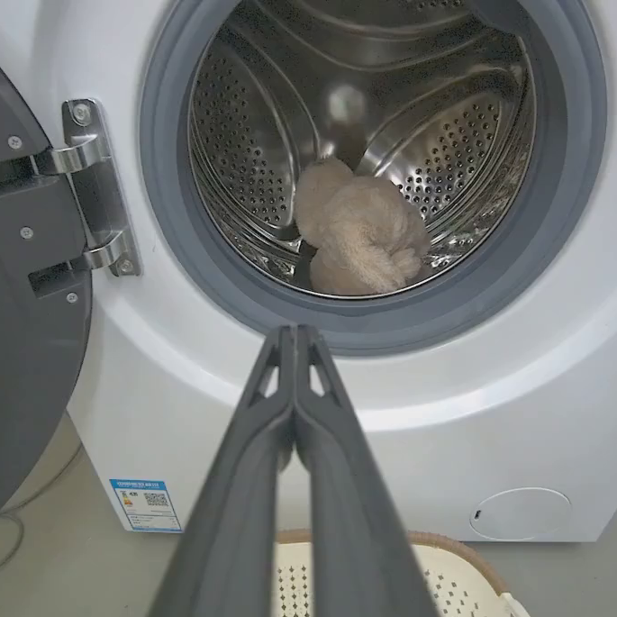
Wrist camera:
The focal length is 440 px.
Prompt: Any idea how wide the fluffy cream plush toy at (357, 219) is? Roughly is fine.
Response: ~14 cm

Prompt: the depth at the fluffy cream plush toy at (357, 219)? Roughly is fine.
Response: ~47 cm

